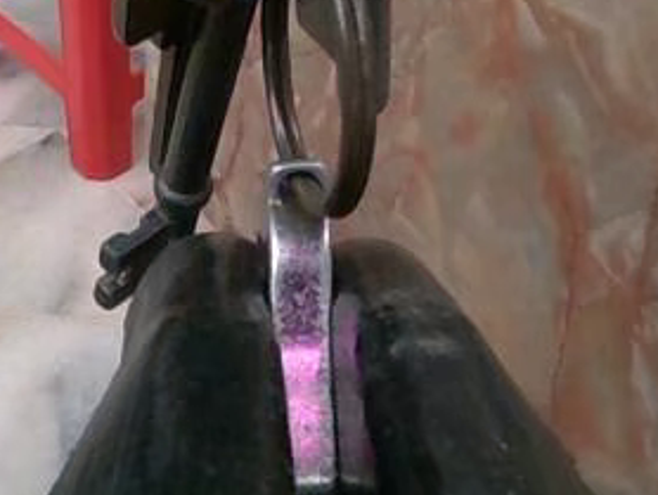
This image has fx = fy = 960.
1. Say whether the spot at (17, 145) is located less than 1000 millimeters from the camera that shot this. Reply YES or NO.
NO
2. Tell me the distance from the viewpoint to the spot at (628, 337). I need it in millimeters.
Relative to the camera, the spot at (628, 337) sits at a depth of 512 millimeters.
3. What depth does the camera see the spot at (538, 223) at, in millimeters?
The camera is separated from the spot at (538, 223) by 533 millimeters.
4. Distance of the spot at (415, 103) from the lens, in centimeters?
From the lens, the spot at (415, 103) is about 57.6 centimeters away.
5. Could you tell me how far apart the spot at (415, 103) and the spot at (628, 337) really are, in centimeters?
distance from the spot at (415, 103) to the spot at (628, 337) is roughly 18.3 centimeters
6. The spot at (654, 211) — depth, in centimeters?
Looking through the camera, the spot at (654, 211) is about 47.0 centimeters away.
